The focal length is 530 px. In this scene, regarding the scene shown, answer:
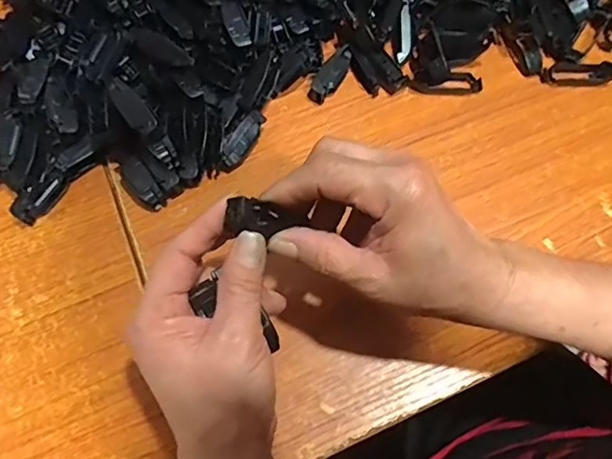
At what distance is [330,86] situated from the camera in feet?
1.392

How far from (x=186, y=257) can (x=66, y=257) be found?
0.152m

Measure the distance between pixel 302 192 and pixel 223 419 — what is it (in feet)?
0.385

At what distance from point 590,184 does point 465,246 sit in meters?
0.198

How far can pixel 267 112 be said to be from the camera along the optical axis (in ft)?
1.415

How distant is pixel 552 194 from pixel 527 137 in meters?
0.053

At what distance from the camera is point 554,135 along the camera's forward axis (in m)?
0.413

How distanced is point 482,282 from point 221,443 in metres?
0.150

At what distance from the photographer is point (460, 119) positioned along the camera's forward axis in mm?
422

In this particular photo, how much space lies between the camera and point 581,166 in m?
0.403

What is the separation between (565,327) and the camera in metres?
0.274

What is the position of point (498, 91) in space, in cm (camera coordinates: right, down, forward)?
(15.9, -11.4, 42.9)

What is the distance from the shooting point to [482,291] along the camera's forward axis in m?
0.265

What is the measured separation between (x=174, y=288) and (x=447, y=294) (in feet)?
0.457

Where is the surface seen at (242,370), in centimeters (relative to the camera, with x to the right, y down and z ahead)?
(-3.1, 6.8, 25.7)

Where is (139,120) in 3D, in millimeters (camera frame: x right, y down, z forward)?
(-116, -76, 370)

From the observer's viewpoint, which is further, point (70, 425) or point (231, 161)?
point (231, 161)

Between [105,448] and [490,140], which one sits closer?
[105,448]

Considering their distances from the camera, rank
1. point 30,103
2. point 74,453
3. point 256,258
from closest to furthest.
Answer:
point 256,258, point 74,453, point 30,103

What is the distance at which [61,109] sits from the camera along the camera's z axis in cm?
38.7

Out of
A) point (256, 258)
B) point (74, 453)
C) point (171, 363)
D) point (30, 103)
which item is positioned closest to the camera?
point (171, 363)

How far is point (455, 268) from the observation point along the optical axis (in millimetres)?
258

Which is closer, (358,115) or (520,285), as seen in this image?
(520,285)
